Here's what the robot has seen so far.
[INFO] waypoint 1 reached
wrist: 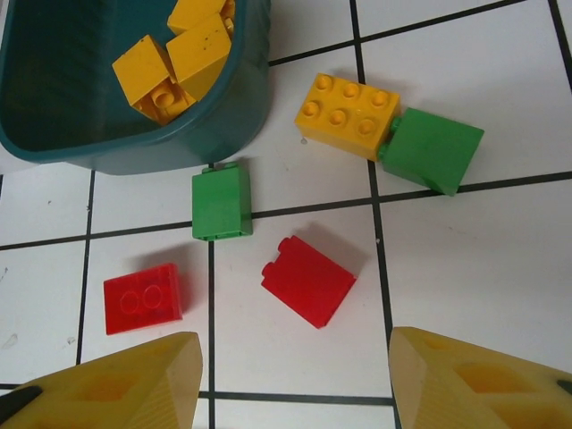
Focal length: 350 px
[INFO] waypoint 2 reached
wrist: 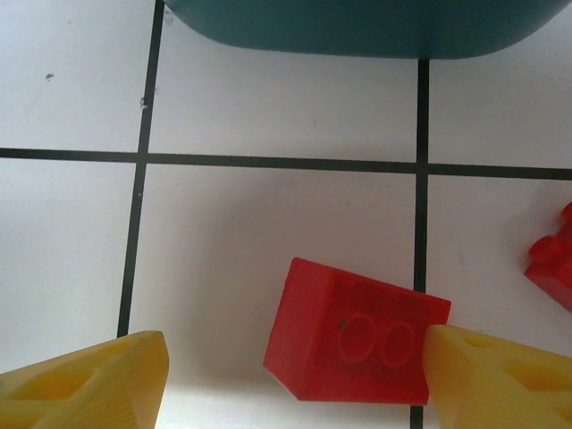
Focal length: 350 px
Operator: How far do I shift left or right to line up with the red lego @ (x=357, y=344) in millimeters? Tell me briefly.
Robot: About 16 mm right, I think.
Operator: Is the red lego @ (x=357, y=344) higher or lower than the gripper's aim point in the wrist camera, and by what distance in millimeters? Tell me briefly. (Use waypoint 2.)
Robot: 4 mm up.
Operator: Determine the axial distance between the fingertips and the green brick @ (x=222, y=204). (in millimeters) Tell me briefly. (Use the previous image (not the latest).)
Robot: Something like 116 mm.
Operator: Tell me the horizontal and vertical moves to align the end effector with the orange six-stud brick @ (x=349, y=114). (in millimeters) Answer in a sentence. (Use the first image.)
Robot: Move 31 mm right and 39 mm up.
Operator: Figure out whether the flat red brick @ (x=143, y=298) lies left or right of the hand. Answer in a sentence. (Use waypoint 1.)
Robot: That's left.
